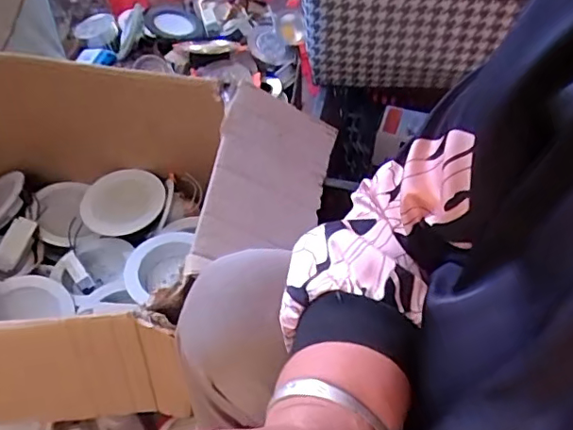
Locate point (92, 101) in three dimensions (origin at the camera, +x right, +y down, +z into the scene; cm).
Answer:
(-28.3, -16.5, 78.4)

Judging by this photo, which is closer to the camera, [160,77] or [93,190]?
[160,77]

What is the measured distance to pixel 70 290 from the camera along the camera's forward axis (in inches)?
30.97

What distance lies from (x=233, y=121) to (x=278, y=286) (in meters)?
0.316

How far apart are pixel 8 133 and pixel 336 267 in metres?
0.741

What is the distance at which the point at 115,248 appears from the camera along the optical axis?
34.30 inches

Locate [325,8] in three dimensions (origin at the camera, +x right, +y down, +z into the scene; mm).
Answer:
(52, -280, 738)

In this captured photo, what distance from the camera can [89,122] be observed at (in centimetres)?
82.4

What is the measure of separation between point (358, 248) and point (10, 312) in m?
0.623

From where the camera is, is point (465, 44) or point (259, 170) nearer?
point (259, 170)

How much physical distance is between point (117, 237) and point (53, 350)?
31.7 cm

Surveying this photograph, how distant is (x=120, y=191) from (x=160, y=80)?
24.2 cm

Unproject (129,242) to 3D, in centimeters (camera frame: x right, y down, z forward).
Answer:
(-24.8, 4.4, 84.9)

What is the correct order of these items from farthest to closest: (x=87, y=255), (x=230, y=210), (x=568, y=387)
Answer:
(x=87, y=255) > (x=230, y=210) > (x=568, y=387)

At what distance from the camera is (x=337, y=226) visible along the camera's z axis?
1.099ft

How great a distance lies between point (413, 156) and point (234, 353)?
191 mm

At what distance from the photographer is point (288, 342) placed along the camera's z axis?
0.338 m

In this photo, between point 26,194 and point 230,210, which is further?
point 26,194

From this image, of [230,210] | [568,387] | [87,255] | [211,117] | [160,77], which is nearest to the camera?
[568,387]

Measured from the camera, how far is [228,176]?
2.080 ft

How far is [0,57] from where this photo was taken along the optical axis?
29.47 inches

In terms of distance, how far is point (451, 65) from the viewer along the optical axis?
0.780 m

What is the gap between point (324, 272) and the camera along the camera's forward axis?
1.060 ft
